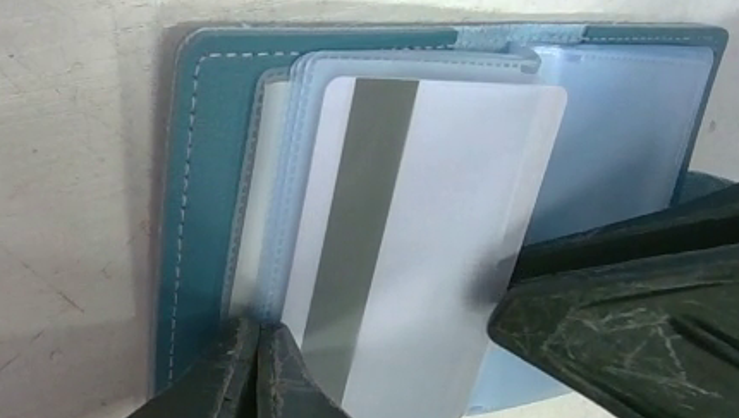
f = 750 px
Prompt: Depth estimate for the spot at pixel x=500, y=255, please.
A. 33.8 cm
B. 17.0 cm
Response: B. 17.0 cm

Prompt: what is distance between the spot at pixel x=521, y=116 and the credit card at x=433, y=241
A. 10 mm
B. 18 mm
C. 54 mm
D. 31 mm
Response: D. 31 mm

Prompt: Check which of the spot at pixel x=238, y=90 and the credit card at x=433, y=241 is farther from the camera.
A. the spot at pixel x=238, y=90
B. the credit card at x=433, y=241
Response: B. the credit card at x=433, y=241

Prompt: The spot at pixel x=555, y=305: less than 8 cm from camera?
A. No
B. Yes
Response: A. No

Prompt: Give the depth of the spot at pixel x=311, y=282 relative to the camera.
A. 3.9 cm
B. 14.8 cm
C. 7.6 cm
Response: B. 14.8 cm

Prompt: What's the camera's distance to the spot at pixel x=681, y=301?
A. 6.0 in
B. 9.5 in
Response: A. 6.0 in

